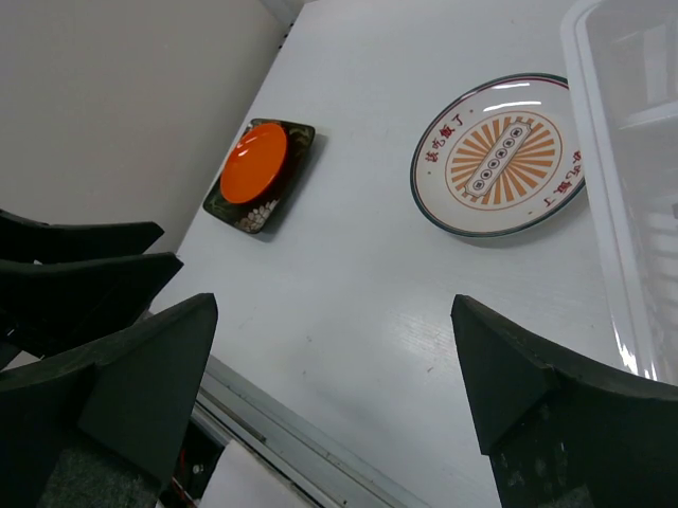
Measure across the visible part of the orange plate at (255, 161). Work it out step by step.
Real span: about 14.8 cm
Edges: (228, 200), (280, 126)
Span in pixels = sqrt((280 - 228)^2 + (200 - 126)^2) = 90 px
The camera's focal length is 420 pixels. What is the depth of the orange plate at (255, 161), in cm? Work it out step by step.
Distance from the camera = focal length * real span / span in pixels = 420 * 14.8 / 90 = 69.1 cm
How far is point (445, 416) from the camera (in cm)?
38.4
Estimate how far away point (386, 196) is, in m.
0.530
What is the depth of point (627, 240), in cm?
22.2
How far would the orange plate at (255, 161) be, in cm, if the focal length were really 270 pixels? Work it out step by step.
Distance from the camera = focal length * real span / span in pixels = 270 * 14.8 / 90 = 44.4 cm
